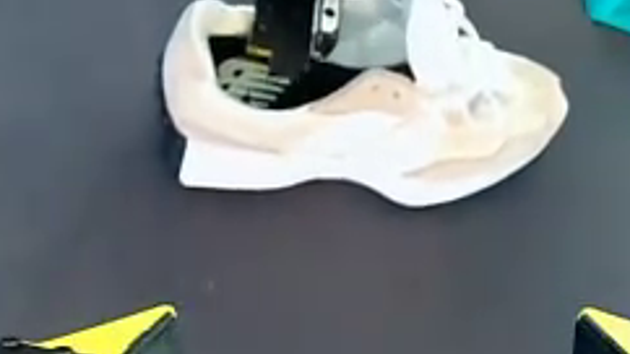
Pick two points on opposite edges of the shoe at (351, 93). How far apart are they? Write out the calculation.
True size ~ 22.0 cm
Opposite edges: (180, 139), (505, 53)
Size in the image = sqrt((505 - 180)**2 + (139 - 53)**2) = 336 px
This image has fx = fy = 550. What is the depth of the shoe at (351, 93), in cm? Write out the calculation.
Distance = focal length * true size / size in the image = 550 * 22.0 / 336 = 36.0 cm
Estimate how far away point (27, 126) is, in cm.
34.7
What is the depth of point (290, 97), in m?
0.331
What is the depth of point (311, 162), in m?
0.331
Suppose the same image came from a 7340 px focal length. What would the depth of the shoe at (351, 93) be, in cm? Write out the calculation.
Distance = focal length * true size / size in the image = 7340 * 22.0 / 336 = 480.6 cm
